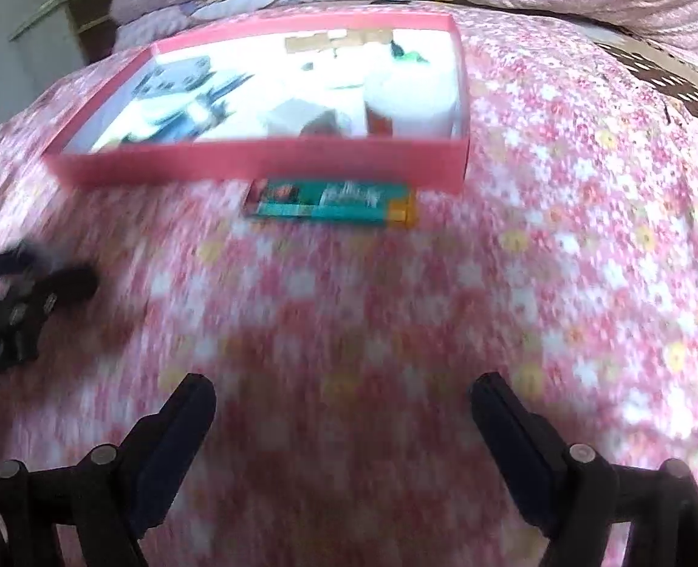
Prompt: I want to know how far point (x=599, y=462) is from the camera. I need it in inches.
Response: 2.5 in

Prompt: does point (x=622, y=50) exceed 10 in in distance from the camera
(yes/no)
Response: yes

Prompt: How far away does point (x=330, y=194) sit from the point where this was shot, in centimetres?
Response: 16.3 cm

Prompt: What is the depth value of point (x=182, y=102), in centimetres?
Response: 22.2 cm

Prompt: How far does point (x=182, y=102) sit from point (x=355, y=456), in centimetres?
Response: 24.4 cm

